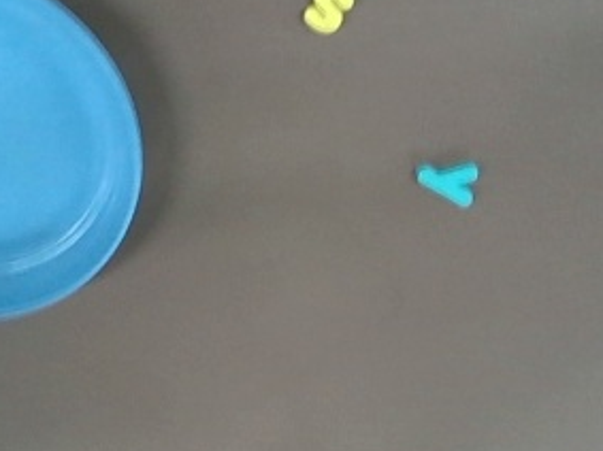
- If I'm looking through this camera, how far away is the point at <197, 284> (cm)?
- The point at <197, 284> is at a depth of 48.5 cm.
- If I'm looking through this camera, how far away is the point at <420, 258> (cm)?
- Relative to the camera, the point at <420, 258> sits at a depth of 48.4 cm.
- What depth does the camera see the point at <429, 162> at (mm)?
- Relative to the camera, the point at <429, 162> sits at a depth of 458 mm.
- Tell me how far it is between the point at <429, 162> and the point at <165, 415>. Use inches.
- The direct distance between the point at <429, 162> and the point at <165, 415> works out to 9.1 in.
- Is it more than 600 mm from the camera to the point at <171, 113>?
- No
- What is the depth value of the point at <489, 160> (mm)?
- Looking through the camera, the point at <489, 160> is about 459 mm away.
